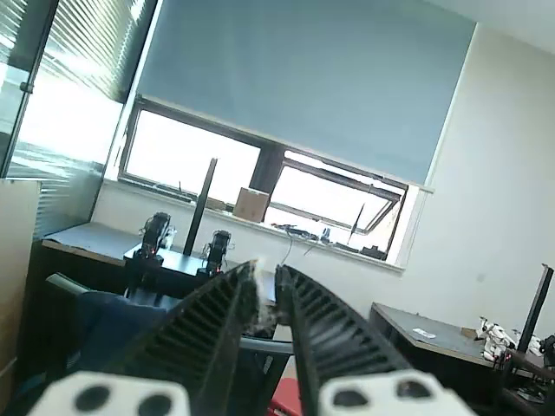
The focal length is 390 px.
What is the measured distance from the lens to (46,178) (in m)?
1.280

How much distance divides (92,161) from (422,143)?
1.646 meters

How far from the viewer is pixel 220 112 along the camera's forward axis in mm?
1973

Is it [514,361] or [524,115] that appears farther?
[524,115]

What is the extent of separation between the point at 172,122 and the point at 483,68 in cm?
172.7

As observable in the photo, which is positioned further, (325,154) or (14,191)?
(325,154)

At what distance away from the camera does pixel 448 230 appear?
2.256m

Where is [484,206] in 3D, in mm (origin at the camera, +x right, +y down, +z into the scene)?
(1150, -9, 2273)

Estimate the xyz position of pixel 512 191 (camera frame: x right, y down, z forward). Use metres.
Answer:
(1.325, -0.100, 2.290)

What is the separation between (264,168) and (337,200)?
452mm

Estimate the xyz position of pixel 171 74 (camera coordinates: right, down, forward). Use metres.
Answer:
(-0.558, -0.652, 1.917)

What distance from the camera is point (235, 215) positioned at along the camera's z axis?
210.4cm

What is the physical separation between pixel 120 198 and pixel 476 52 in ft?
6.777

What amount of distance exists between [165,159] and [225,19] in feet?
2.490

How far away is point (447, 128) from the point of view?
2188 mm

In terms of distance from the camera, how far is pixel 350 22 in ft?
6.658

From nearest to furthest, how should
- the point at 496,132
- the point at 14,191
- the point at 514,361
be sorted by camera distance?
1. the point at 14,191
2. the point at 514,361
3. the point at 496,132

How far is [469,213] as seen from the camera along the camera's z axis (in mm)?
2264

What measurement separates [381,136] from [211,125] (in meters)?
0.909

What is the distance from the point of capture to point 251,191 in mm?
2096

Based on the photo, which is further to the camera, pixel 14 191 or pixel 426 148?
pixel 426 148

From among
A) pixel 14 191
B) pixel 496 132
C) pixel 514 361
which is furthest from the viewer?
pixel 496 132

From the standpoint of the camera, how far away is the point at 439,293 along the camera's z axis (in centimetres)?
227.7
